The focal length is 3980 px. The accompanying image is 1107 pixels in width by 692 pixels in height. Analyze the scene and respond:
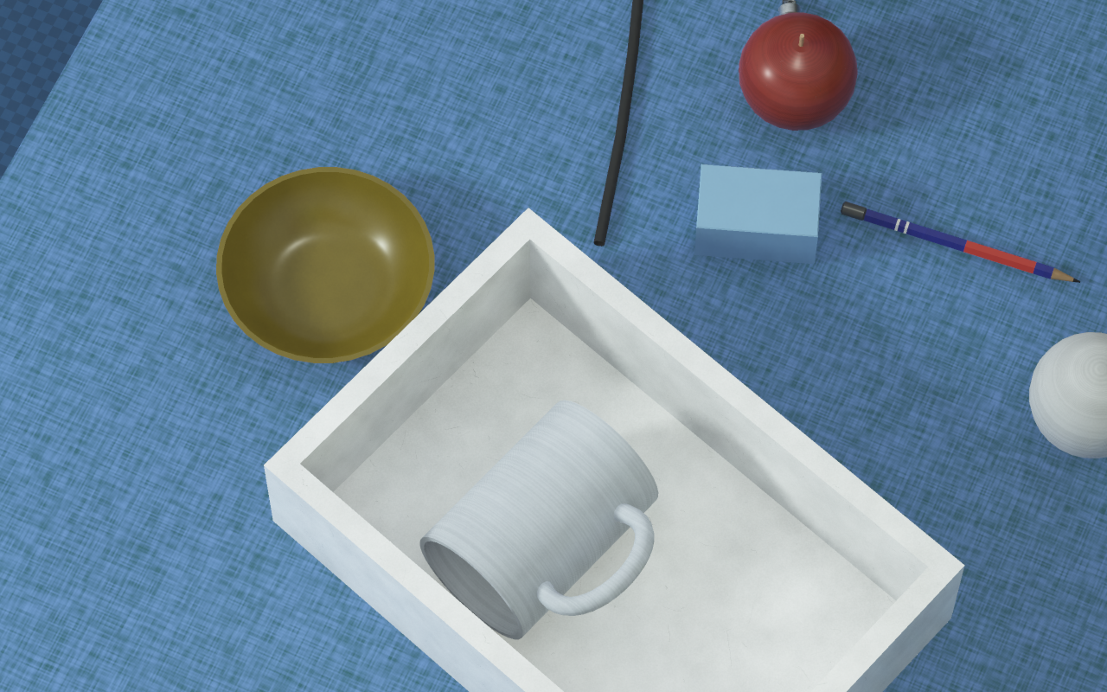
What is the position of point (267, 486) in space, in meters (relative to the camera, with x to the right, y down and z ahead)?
(-0.148, 0.073, 2.060)

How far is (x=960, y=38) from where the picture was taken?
2.225 m

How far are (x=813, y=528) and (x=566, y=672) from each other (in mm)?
152

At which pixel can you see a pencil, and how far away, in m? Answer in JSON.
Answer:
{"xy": [954, 242], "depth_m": 2.164}

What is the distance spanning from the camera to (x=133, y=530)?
82.69 inches

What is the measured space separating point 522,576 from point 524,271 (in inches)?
7.30

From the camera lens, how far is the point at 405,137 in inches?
86.56

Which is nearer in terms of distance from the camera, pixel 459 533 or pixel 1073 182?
pixel 459 533

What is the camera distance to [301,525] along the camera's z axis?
6.781 feet

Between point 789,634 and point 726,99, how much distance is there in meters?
0.319

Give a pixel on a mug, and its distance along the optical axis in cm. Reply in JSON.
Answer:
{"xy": [546, 523], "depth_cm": 202.3}

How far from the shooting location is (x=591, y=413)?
204.8 centimetres

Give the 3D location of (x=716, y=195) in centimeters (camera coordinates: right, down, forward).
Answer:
(8.8, -8.1, 214.5)

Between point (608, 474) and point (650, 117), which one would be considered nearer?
point (608, 474)

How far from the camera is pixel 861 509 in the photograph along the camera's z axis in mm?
2024

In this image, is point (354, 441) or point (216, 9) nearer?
point (354, 441)

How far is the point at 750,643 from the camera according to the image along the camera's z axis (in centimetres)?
207.0

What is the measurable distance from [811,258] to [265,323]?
29.8cm

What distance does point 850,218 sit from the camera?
7.145 ft
